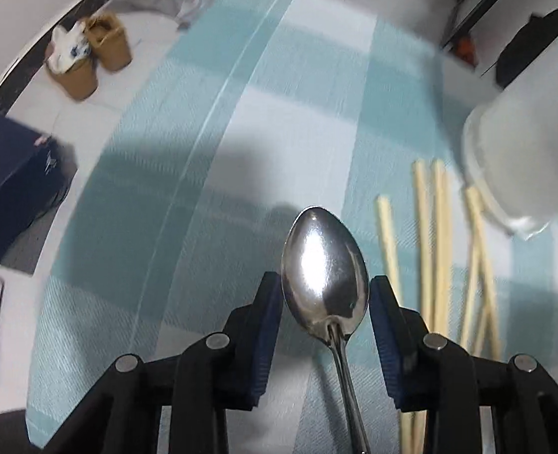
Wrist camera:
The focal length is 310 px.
**Question:** How far off is the point at (487, 254) from the point at (183, 37), in inches?
**Answer:** 10.1 inches

**Question:** What is the depth value of the point at (114, 159), in inches?
**Answer:** 5.6 inches

**Question:** What's the range from the camera to the point at (183, 37), in inches?
**Answer:** 6.8 inches

**Question:** How far into the scene is the point at (401, 322), counting from the camera, in inches?
**Answer:** 3.4 inches

**Question:** Guess how far the point at (337, 10) is from the lens. I need it in inches.
**Answer:** 8.3 inches

